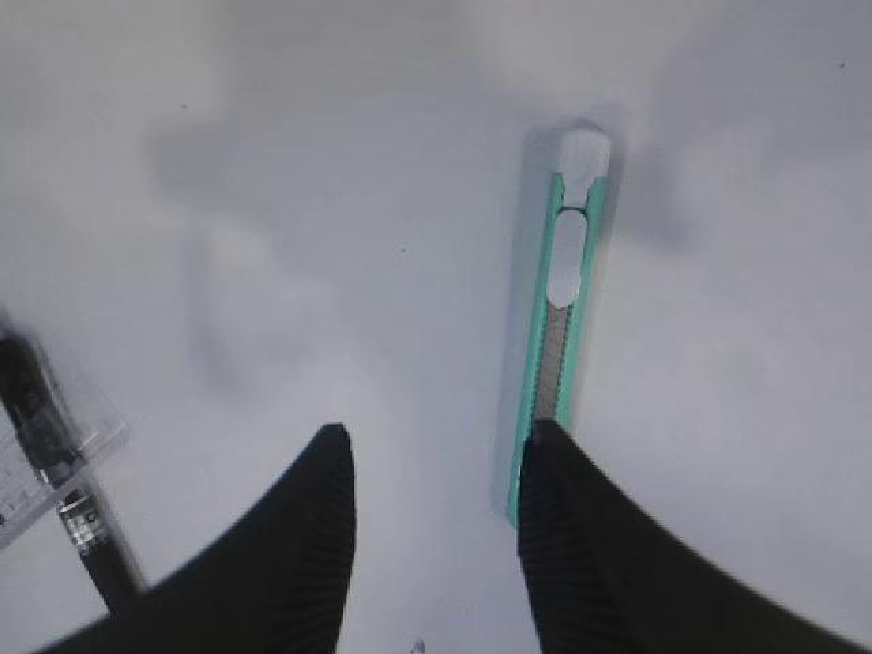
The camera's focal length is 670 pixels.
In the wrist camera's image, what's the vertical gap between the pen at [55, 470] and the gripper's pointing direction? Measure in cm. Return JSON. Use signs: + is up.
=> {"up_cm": -8.4}
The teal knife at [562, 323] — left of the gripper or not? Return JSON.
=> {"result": false}
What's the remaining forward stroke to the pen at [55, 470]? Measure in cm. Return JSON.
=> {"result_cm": 10.2}
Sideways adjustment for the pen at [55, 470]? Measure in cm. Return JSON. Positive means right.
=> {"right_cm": -13.6}
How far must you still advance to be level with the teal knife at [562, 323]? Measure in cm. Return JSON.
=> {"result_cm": 7.6}
